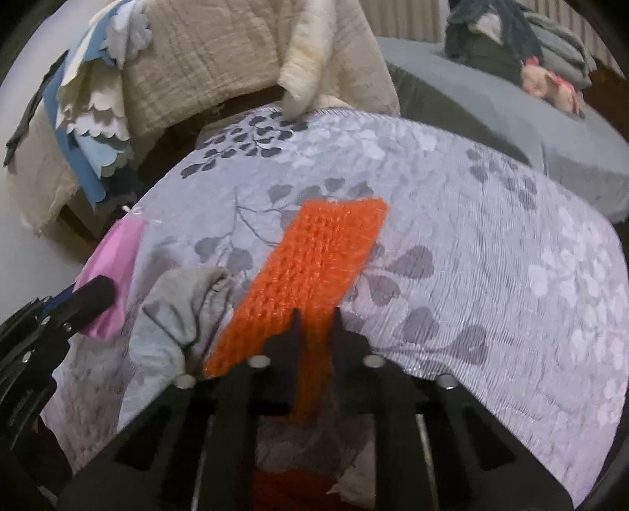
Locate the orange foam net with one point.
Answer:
(315, 267)

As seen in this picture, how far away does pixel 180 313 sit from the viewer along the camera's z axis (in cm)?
11.1

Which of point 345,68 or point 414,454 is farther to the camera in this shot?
point 345,68

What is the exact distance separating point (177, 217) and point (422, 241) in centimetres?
21.1

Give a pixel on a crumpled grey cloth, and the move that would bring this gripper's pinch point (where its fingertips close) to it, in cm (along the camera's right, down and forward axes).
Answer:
[185,315], offset (-7.1, -0.6, -1.6)

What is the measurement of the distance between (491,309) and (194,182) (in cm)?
28.8

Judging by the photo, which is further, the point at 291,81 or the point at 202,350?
the point at 291,81

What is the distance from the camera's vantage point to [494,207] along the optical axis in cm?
15.3

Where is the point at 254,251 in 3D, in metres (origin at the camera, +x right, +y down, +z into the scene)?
(-0.043, -0.005, 0.164)

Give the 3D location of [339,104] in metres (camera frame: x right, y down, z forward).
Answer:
(0.031, -0.210, 0.281)

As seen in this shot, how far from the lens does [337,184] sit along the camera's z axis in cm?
19.0

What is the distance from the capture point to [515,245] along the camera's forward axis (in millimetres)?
132

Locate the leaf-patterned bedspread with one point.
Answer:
(491, 220)

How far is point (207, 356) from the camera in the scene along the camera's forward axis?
12.4cm

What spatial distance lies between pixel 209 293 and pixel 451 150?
0.241 meters

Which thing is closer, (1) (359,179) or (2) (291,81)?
(1) (359,179)

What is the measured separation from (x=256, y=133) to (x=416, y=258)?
242 millimetres

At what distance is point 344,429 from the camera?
0.315 ft

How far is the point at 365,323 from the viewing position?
126 millimetres

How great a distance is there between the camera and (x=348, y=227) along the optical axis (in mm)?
138
